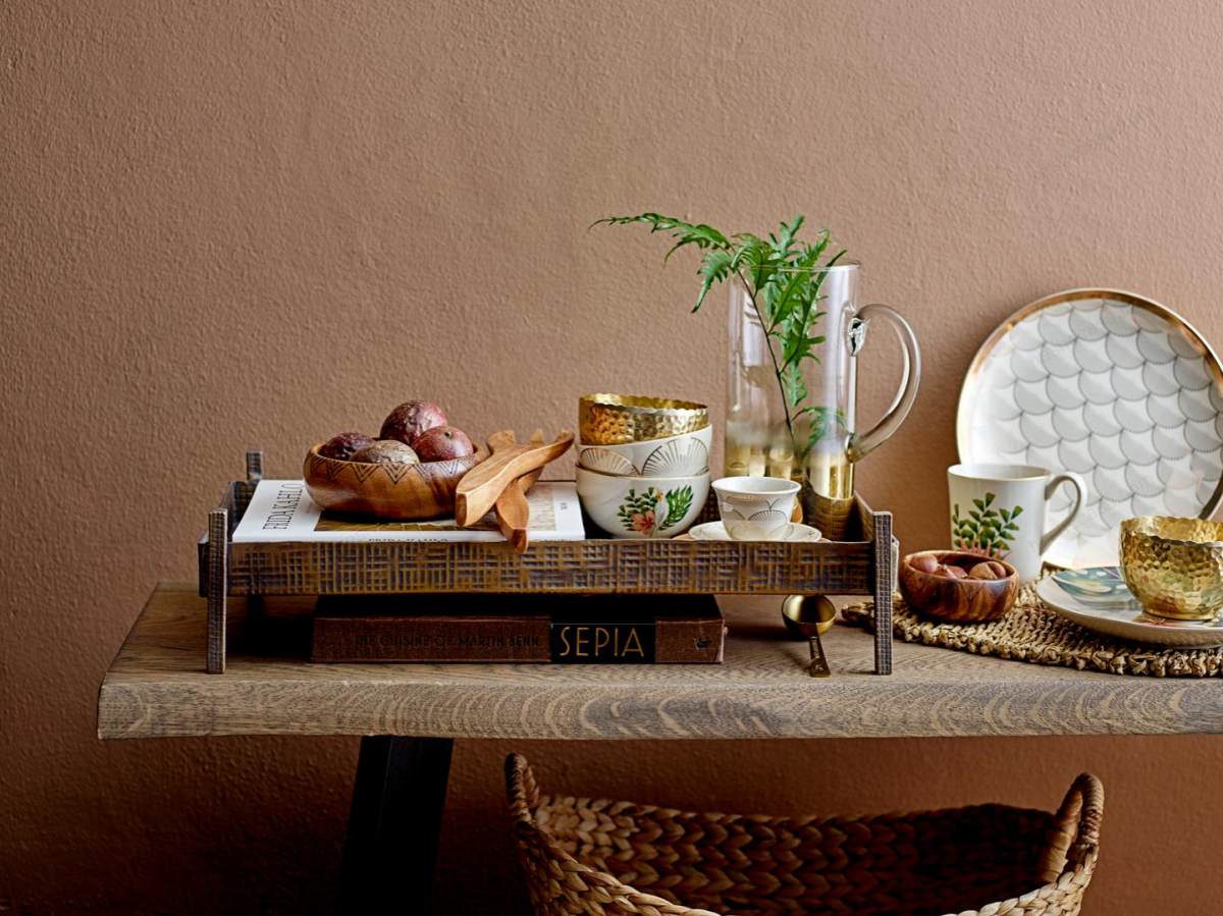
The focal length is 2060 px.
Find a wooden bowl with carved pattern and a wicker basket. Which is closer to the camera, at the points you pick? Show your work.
Wooden bowl with carved pattern: at (385, 487), depth ≈ 178.0 cm
Wicker basket: at (803, 857), depth ≈ 210.1 cm
Comparison: 178.0 < 210.1
Answer: wooden bowl with carved pattern
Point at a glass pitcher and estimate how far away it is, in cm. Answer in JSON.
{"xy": [813, 401], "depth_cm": 191.2}
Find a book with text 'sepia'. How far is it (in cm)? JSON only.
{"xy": [516, 628], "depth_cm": 177.7}
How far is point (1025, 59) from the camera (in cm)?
221.3
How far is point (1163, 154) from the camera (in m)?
2.246
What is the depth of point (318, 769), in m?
2.276
